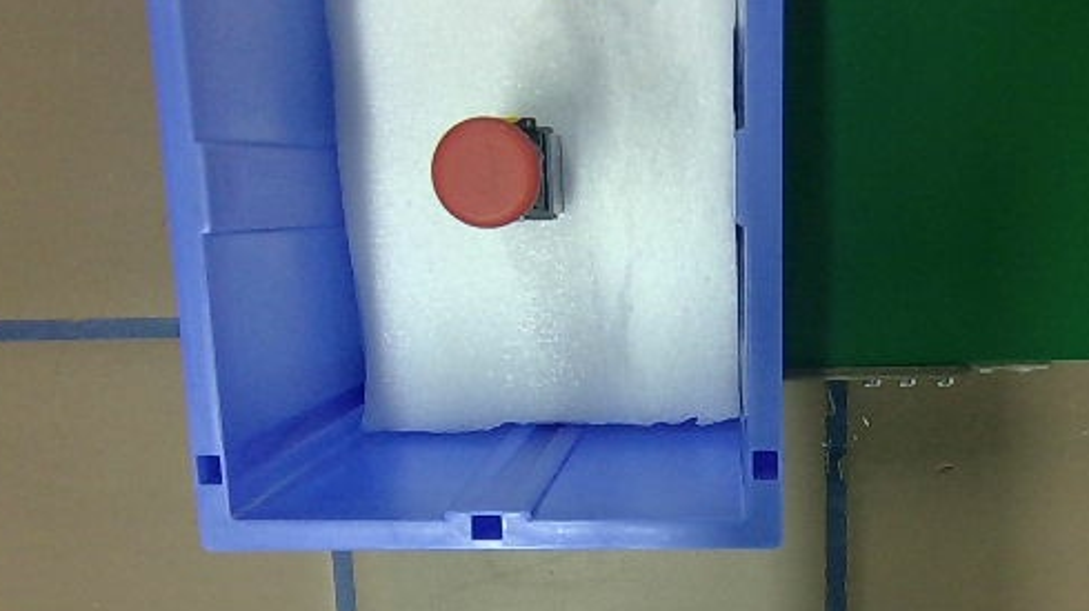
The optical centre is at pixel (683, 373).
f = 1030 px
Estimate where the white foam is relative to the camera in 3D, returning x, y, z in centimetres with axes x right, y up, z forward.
(-3.9, 2.5, 44.4)
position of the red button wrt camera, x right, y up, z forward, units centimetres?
(-6.8, 7.0, 35.7)
